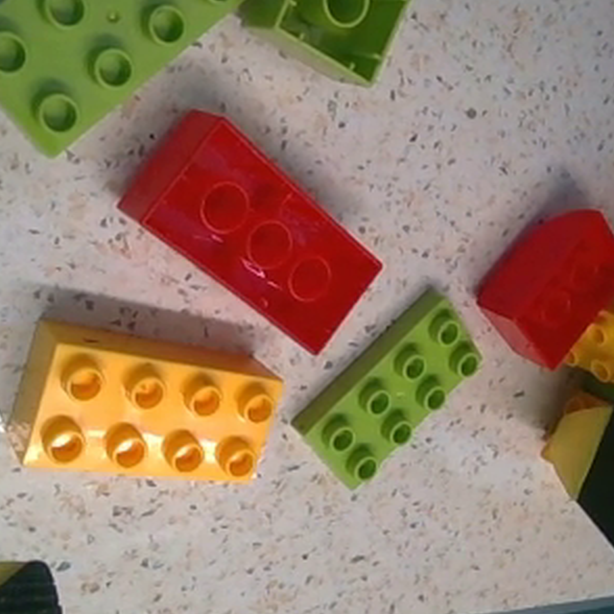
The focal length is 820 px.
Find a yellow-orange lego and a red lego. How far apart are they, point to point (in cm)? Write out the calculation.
Yellow-orange lego: pixel (126, 404), depth ≈ 20.1 cm
Red lego: pixel (209, 195), depth ≈ 19.4 cm
Difference across the image ≈ 5.5 cm
Depth difference = 20.1 − 19.4 = 0.7 cm
Straight-line distance = √(difference across the image² + depth difference²) = √(5.5² + 0.7²) = 5.5 cm
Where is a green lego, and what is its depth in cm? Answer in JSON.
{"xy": [99, 21], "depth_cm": 18.0}
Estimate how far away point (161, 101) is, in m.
0.203
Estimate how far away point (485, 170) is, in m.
0.266
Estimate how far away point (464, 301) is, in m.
0.279
